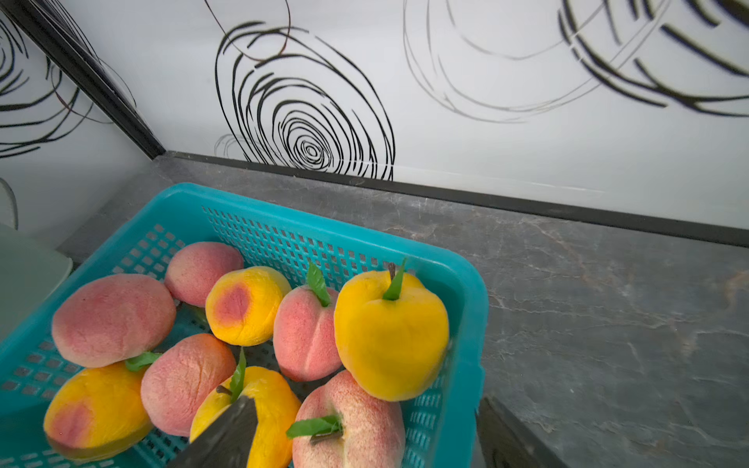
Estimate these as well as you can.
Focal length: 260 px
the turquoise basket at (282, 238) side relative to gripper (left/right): Left
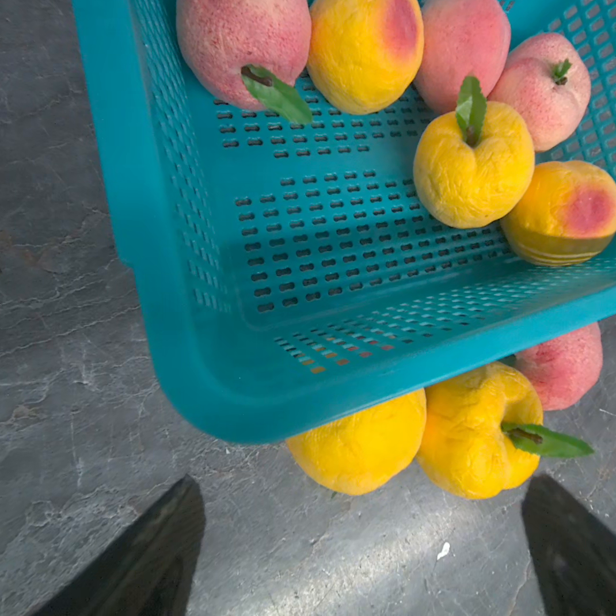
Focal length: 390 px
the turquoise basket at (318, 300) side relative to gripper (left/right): Left
